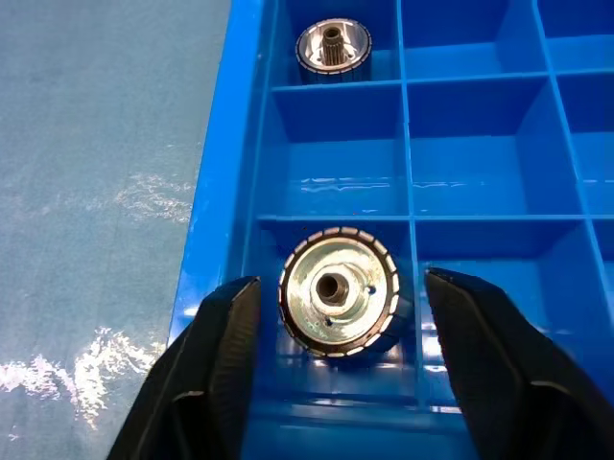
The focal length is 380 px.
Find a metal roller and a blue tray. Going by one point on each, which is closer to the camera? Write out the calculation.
Metal roller: pixel (342, 296), depth ≈ 11.4 cm
Blue tray: pixel (470, 157), depth ≈ 16.2 cm
Compare the depths: 11.4 < 16.2
Closer to the camera: metal roller
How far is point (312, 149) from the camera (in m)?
0.175
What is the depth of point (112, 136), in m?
0.203
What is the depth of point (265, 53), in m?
0.141
